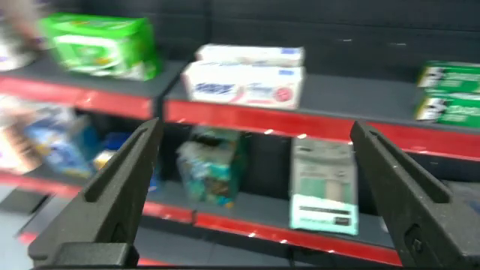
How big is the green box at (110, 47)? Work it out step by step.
True size ≈ 18.1 cm
Endpoints: (51, 43), (155, 50)
Apparent size = √((155 - 51)² + (50 - 43)²) = 104 px
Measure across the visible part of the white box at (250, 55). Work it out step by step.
True size ≈ 19.3 cm
Endpoints: (196, 53), (303, 57)
Apparent size = √((303 - 196)² + (57 - 53)²) = 107 px
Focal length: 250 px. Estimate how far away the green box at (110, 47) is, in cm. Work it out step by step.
Distance = focal length · true size / apparent size = 250 · 18.1 / 104 = 43.5 cm
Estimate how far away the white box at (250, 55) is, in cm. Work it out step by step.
Distance = focal length · true size / apparent size = 250 · 19.3 / 107 = 45.1 cm
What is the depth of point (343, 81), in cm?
46.8
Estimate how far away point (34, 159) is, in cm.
75.4
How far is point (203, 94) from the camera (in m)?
0.416
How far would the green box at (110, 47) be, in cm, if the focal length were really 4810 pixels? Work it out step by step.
Distance = focal length · true size / apparent size = 4810 · 18.1 / 104 = 837.1 cm
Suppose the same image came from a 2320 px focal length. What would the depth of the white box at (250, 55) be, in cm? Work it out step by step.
Distance = focal length · true size / apparent size = 2320 · 19.3 / 107 = 418.5 cm
